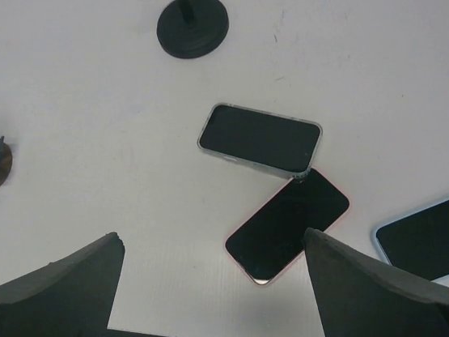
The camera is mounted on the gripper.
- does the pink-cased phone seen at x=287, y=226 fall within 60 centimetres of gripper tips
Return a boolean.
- true
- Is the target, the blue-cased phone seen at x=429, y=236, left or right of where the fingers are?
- right
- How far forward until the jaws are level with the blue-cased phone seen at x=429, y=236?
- about 0.098 metres
